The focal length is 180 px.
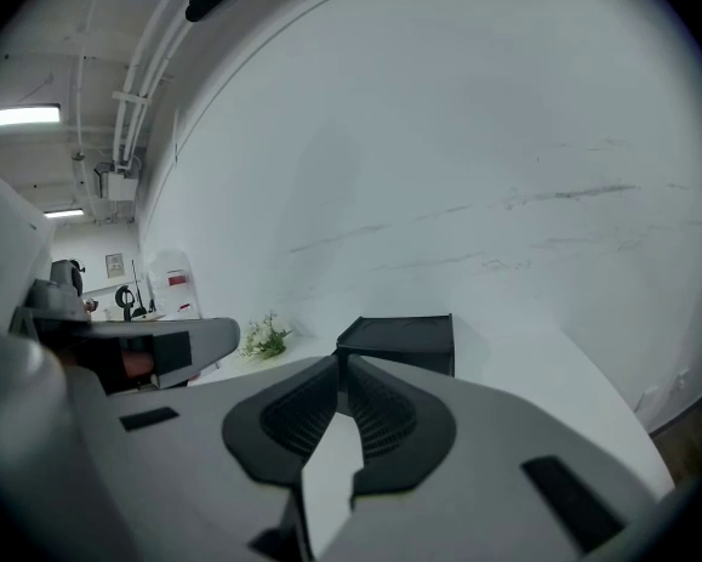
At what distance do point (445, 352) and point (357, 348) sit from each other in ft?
0.600

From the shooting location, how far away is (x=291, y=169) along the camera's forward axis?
54.0cm

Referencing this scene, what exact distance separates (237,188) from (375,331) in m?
0.829

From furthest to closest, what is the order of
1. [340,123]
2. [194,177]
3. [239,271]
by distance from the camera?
[194,177] → [239,271] → [340,123]

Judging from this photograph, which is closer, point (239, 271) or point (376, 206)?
point (376, 206)

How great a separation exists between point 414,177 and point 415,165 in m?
0.031

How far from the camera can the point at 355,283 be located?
1.743 feet

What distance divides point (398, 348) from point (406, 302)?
0.150 m

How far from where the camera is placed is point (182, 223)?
109.1cm

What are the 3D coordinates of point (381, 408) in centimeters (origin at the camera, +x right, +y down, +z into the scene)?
(1.5, 6.1, 7.9)

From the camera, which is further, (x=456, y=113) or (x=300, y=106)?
(x=300, y=106)

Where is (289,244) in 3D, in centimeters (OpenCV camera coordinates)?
(-21.6, -12.6, 61.1)

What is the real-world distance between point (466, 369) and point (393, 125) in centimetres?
67.4

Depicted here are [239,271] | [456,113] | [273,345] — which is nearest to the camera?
[456,113]

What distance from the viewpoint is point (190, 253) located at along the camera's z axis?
3.505 ft

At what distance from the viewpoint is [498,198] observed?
32.8 cm

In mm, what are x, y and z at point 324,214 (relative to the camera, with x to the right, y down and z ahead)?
(-80, -201, 525)

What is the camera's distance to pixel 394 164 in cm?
40.8

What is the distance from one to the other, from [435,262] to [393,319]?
18.6 centimetres

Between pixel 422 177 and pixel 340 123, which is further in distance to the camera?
pixel 340 123

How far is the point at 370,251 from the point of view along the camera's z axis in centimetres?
49.1

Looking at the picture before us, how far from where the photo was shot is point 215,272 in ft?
3.007

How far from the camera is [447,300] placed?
1.411ft
